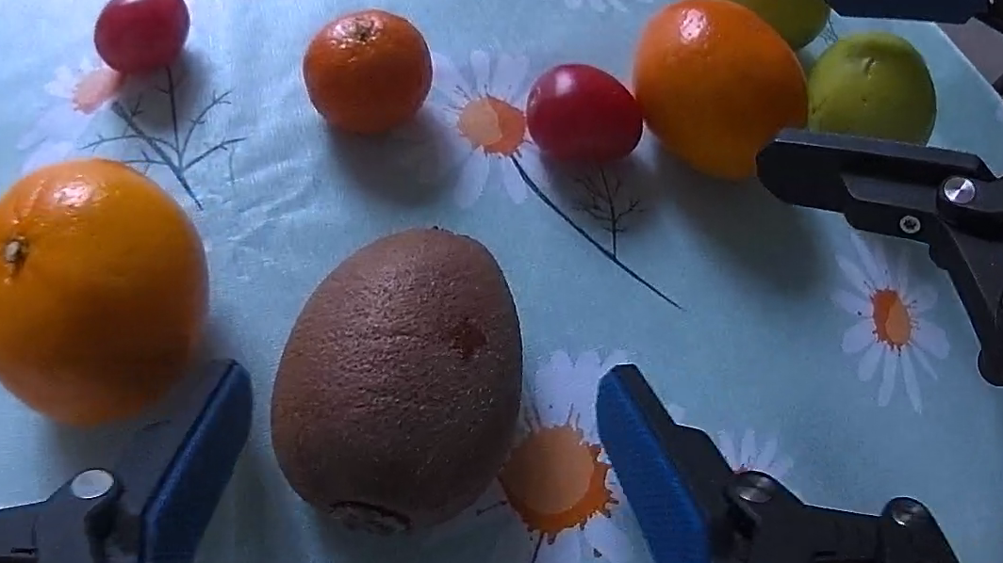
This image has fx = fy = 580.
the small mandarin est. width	1.4 inches
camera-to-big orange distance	3.6 inches
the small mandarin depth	5.8 inches
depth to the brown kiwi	3.9 inches
